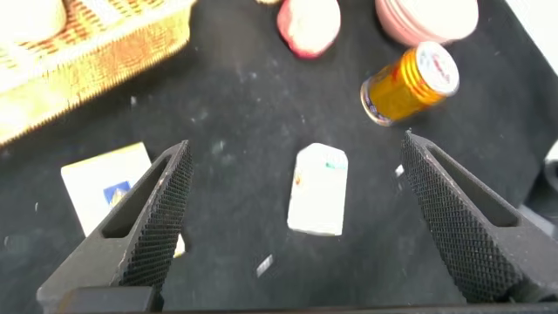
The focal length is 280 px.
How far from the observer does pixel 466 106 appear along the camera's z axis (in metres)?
0.445

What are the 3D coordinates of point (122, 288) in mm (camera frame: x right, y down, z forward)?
(-33, 29, 61)

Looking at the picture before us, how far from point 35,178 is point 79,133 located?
0.048 meters

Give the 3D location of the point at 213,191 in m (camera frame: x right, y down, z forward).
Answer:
(-0.058, 0.034, 0.271)

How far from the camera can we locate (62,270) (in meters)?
0.066

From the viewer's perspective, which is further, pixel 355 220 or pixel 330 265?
pixel 355 220

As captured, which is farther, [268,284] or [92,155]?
[268,284]

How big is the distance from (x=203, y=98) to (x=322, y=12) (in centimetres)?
15.3

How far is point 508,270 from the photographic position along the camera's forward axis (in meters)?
0.067

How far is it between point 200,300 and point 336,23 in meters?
0.310

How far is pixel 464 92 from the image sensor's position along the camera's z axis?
452 mm

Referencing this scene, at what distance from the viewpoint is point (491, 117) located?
1.517 feet

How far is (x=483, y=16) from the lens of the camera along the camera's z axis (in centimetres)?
52.7

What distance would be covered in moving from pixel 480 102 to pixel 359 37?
0.801 feet

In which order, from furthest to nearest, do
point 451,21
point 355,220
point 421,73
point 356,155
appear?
1. point 451,21
2. point 356,155
3. point 355,220
4. point 421,73

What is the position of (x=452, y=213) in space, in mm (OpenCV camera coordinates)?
(56, 18, 87)

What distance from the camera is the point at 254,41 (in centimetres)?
32.8

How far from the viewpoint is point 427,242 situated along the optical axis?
349mm

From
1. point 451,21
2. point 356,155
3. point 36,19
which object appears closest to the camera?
point 36,19

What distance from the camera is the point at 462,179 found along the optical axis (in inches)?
3.64

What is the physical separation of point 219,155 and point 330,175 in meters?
0.111

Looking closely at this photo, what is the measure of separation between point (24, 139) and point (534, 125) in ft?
2.374

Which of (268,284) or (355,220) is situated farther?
(355,220)
